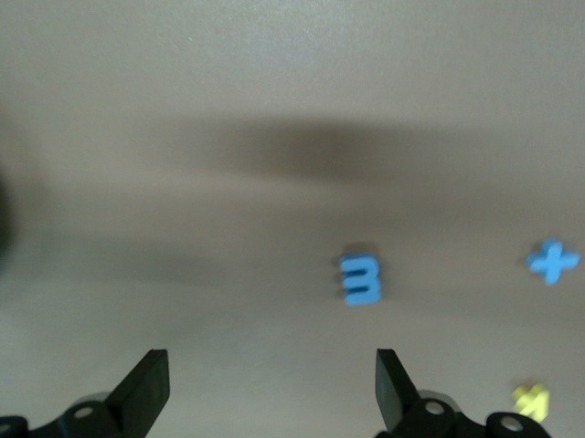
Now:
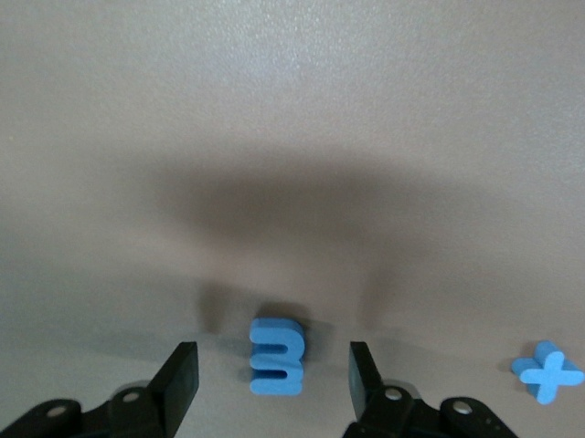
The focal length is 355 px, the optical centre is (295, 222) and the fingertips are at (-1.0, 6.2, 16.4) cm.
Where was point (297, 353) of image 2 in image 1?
[374, 272]
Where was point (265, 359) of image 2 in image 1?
[353, 280]
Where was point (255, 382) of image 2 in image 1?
[347, 297]
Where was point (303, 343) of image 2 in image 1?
[377, 265]
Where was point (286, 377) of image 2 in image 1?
[368, 290]
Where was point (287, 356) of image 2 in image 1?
[368, 276]
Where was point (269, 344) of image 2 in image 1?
[355, 270]
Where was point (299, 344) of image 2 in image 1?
[375, 266]
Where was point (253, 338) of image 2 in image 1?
[343, 268]
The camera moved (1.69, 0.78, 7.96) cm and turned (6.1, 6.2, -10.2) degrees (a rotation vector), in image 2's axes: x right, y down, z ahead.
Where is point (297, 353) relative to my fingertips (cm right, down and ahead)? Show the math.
Same point in image 1: (374, 272)
Lens distortion: small
Without the rotation = (374, 272) rotated by (-6.1, -6.2, 10.2) degrees = (323, 320)
Disparity in y = 320 - 353 = -33 px
Pixels from centre = 320 - 222 = 98 px
Depth = (focal length * move down - pixels from centre * move ahead) / disparity = (355 * 0.78 - 98 * 7.96) / (-33) = (276.9 - 780.08) / (-33) = -503.18 / (-33) = 15.2 cm
Right of the camera = (x - centre x) * depth / focal length = (297 - 295) * 15.2 / 355 = 0.1 cm
Down from the camera = (y - centre y) * depth / focal length = (353 - 222) * 15.2 / 355 = 5.6 cm
From the fingertips = (right, down, depth) - fingertips = (0.1, 5.6, 15.2) - (-1.0, 6.2, 16.4) = (1.1, -0.6, -1.2) cm
Between the fingers? yes
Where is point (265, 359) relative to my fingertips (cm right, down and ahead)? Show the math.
Same point in image 1: (353, 280)
Lens distortion: small
Without the rotation = (353, 280) rotated by (-6.1, -6.2, 10.2) degrees = (301, 325)
Disparity in x = 301 - 265 = 36 px
Pixels from centre = 301 - 295 = 6 px
Depth = (focal length * move right - pixels from centre * move ahead) / disparity = (355 * 1.69 - 6 * 7.96) / 36 = (599.95 - 47.76) / 36 = 552.19 / 36 = 15.3 cm
Right of the camera = (x - centre x) * depth / focal length = (265 - 295) * 15.3 / 355 = -1.3 cm
Down from the camera = (y - centre y) * depth / focal length = (359 - 222) * 15.3 / 355 = 5.9 cm
From the fingertips = (right, down, depth) - fingertips = (-1.3, 5.9, 15.3) - (-1.0, 6.2, 16.4) = (-0.3, -0.3, -1.1) cm
Between the fingers? yes
